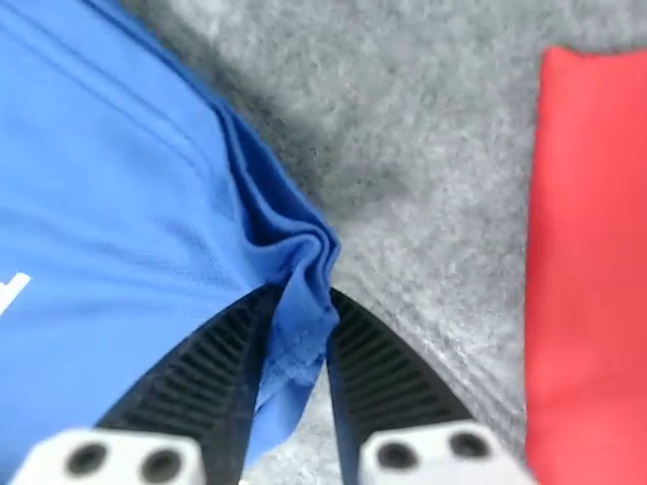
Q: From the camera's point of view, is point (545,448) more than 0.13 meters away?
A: Yep.
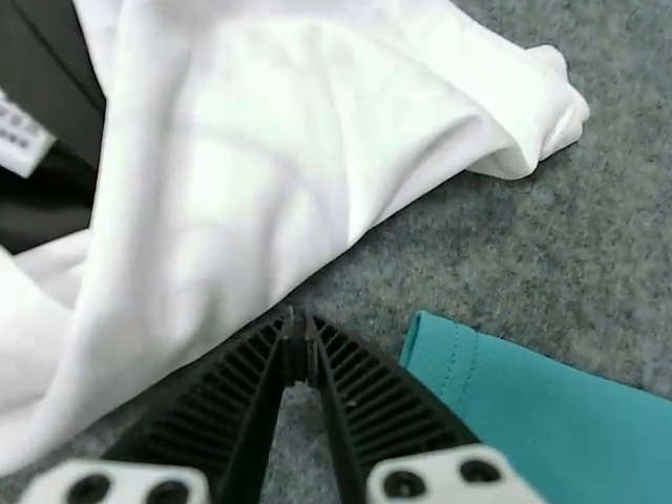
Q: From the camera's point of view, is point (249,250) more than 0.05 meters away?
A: Yep.
